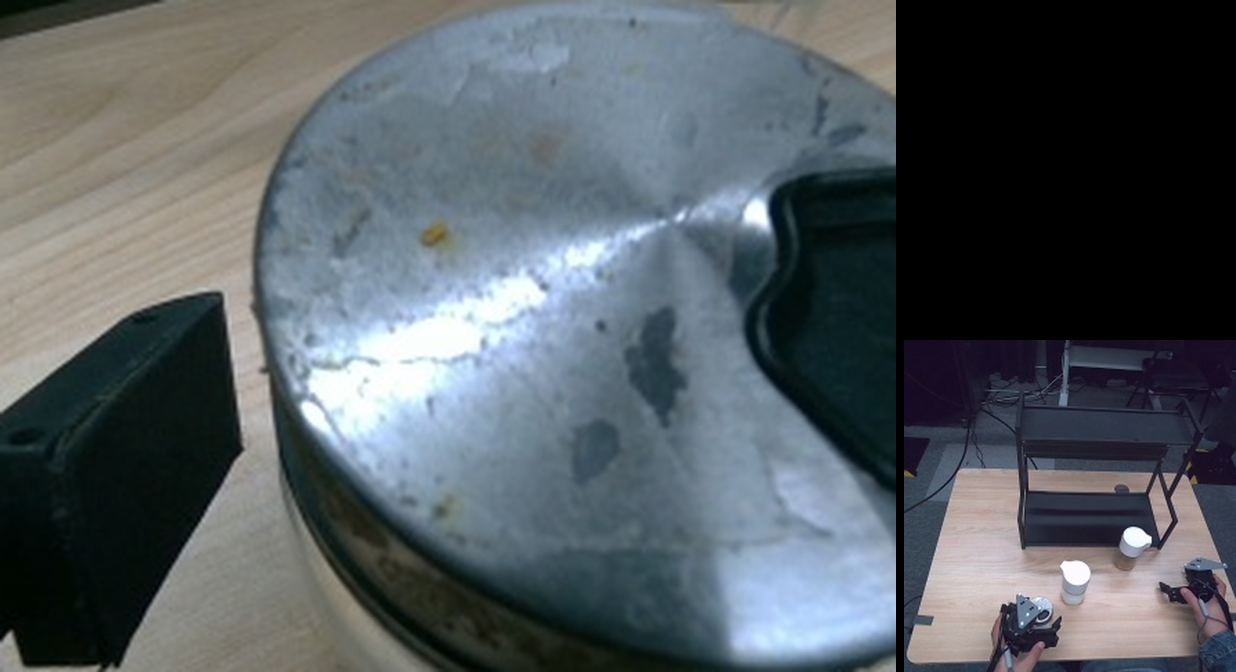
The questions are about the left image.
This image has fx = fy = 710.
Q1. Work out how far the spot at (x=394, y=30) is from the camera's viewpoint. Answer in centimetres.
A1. It's 20.9 centimetres away.

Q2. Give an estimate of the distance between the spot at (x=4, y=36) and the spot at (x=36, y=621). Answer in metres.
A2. Just about 0.189 metres.

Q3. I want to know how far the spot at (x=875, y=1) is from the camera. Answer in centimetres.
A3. The spot at (x=875, y=1) sits about 23.6 centimetres away.

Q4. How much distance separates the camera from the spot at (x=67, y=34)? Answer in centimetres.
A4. The spot at (x=67, y=34) sits about 20.1 centimetres away.

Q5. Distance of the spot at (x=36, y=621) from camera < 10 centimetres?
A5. Yep.

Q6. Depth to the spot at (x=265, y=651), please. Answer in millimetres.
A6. 116 millimetres from the camera.

